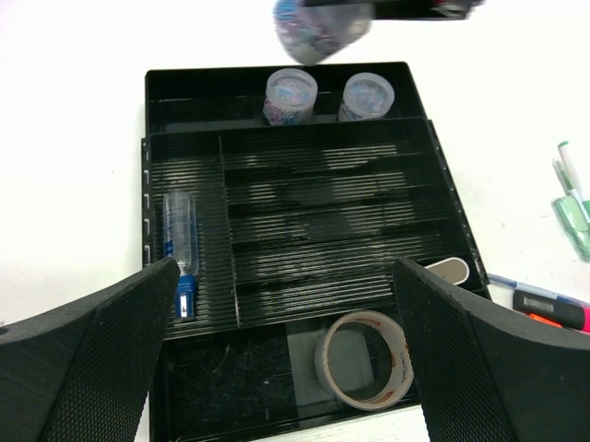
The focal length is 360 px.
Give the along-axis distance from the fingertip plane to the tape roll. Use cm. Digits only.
5.7
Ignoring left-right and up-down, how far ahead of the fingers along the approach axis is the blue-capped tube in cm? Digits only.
14.2
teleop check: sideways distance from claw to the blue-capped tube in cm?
left by 10.8
